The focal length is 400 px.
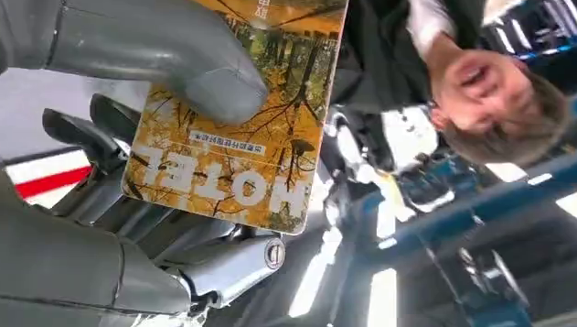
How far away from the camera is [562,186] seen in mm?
3702

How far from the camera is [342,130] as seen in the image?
2.009m

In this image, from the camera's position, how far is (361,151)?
81.38 inches

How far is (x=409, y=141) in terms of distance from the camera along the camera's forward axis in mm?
2018

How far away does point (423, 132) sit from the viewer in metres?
2.021

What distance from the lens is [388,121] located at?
1970mm
